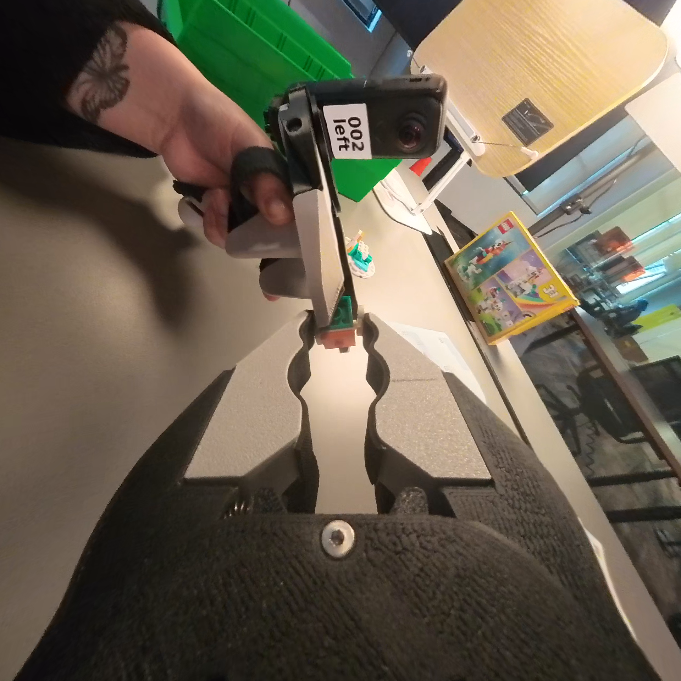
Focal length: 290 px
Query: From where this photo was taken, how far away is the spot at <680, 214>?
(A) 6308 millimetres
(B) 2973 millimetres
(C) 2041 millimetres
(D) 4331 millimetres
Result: (D) 4331 millimetres
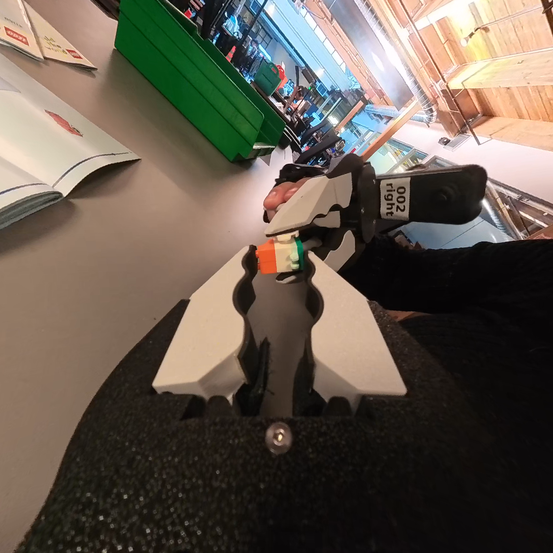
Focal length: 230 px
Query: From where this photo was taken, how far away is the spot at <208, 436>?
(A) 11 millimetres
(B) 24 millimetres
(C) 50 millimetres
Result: (C) 50 millimetres
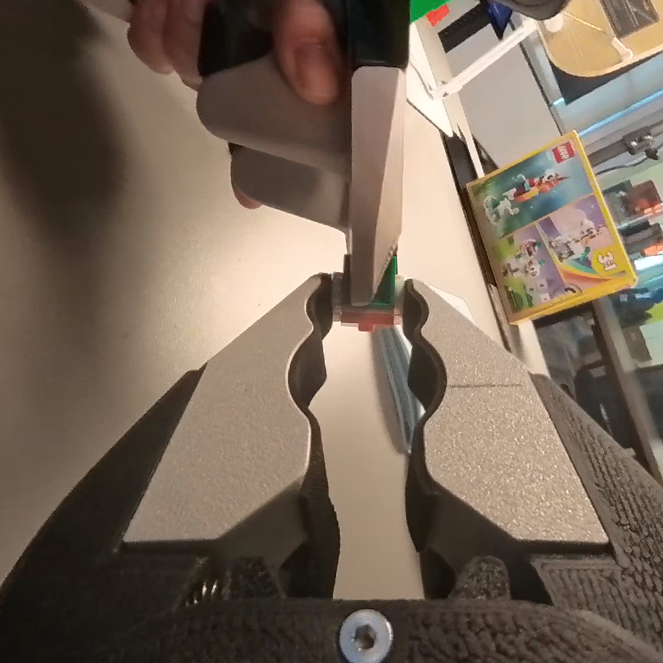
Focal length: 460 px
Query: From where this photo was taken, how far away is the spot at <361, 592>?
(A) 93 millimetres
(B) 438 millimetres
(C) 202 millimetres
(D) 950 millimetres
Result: (C) 202 millimetres
